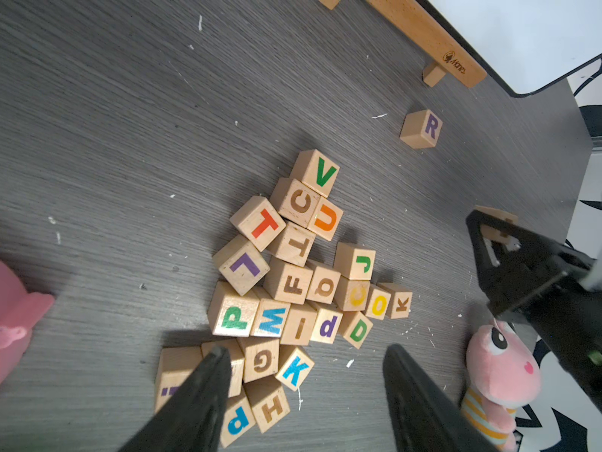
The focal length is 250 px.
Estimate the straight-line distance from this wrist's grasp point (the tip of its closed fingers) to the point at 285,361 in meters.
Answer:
0.141

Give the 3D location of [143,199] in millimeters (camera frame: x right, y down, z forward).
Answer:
(-111, -18, 176)

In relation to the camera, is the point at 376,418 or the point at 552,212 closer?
the point at 376,418

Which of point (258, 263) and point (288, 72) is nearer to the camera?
point (258, 263)

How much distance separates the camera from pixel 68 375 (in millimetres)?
170

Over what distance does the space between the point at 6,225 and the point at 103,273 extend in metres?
0.054

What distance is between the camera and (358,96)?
25.6cm

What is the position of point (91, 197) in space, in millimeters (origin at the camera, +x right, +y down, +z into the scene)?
(-135, -17, 162)

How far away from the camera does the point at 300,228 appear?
209 millimetres

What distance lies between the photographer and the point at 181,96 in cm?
17.8

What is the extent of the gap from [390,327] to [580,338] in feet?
0.588

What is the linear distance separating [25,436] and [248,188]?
0.693 ft

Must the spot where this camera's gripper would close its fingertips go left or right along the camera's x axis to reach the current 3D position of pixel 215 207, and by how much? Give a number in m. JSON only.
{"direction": "left", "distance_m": 0.068}

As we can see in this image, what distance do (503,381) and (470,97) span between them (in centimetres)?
38.7

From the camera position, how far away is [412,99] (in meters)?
0.297

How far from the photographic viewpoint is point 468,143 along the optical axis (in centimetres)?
36.7

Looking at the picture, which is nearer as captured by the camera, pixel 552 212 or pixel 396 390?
pixel 396 390

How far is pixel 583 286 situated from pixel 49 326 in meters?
0.369

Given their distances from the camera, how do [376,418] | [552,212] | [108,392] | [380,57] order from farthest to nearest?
[552,212] → [376,418] → [380,57] → [108,392]

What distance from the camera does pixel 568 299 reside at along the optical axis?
18.9 centimetres

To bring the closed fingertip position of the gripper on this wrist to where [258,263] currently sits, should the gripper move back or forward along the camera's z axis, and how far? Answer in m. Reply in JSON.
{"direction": "forward", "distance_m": 0.098}

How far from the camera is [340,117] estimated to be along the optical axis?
0.816 ft

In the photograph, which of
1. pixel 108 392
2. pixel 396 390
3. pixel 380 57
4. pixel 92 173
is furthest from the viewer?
pixel 380 57

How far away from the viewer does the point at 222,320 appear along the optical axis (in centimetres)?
18.8

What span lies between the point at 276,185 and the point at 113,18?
14.6 centimetres

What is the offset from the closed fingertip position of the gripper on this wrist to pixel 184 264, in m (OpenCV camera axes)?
(-0.090, -0.020, 0.099)

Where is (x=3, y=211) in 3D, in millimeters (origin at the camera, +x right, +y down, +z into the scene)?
(-171, -8, 143)
